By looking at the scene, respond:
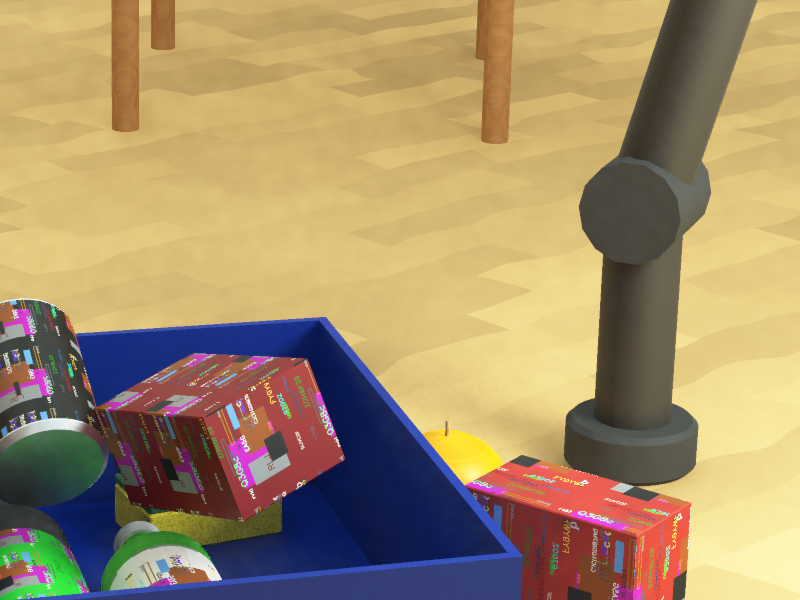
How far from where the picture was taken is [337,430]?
167.3 centimetres

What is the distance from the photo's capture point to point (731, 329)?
82.00 inches

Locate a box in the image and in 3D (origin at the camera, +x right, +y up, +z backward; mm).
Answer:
[220, 434], at (-98, -74, -1401)

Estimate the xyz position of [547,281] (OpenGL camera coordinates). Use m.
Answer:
(0.126, 0.016, -2.190)

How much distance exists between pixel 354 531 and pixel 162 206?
78.4cm

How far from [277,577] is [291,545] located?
32.8cm

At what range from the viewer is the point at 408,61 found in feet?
9.734

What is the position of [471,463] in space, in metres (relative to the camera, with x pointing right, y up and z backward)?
(0.045, -0.103, -1.610)

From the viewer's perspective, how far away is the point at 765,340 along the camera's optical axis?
205.9 cm

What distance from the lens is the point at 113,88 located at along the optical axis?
8.581 feet

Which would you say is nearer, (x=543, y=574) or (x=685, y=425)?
(x=543, y=574)

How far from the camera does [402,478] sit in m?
1.533

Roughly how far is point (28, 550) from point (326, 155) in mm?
1169

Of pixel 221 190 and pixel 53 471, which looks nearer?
pixel 53 471

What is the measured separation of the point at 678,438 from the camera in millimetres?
1756

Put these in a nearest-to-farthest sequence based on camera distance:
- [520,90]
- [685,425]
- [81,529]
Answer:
[81,529] < [685,425] < [520,90]

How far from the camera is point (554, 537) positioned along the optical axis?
4.929 ft

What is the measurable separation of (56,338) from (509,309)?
0.658 meters
